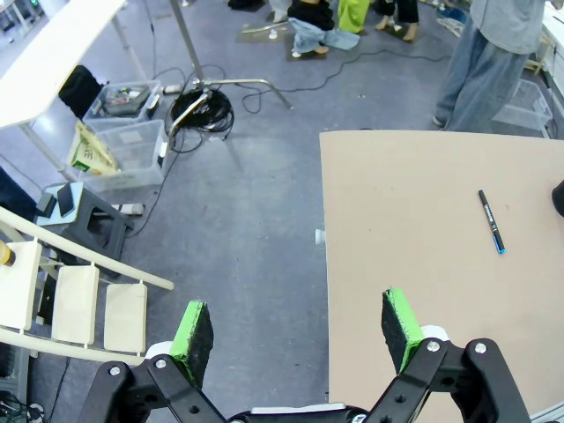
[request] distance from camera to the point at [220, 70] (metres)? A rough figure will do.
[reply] 2.1 m
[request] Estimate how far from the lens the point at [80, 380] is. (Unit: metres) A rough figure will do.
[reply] 1.3 m
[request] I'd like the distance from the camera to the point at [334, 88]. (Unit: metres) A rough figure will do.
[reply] 1.9 m
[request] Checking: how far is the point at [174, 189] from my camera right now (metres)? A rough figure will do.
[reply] 1.7 m
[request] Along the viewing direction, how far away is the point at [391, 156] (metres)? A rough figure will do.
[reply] 0.6 m
